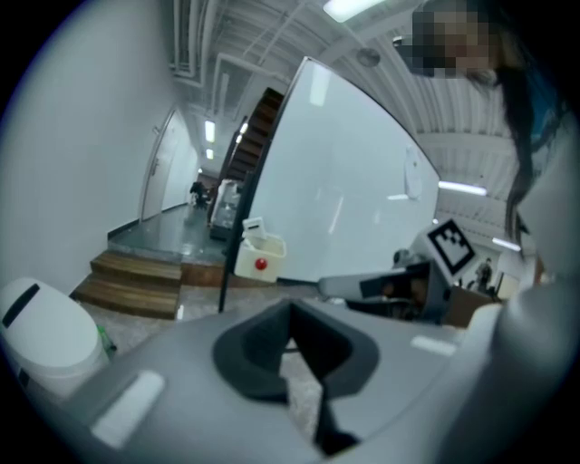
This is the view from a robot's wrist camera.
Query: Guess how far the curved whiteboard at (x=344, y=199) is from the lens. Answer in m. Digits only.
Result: 0.489
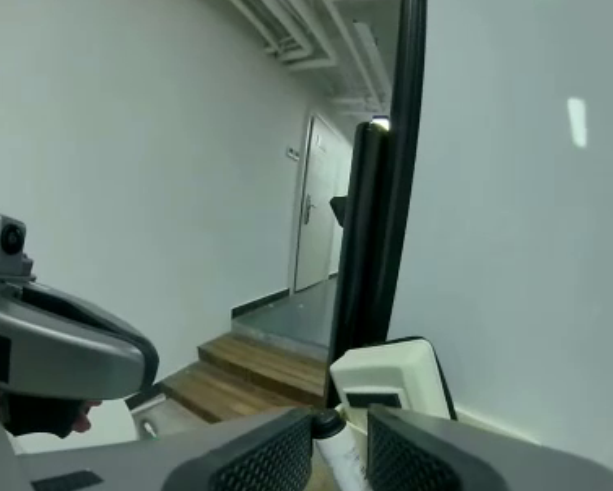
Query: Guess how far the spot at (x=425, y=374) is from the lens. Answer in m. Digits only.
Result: 0.091
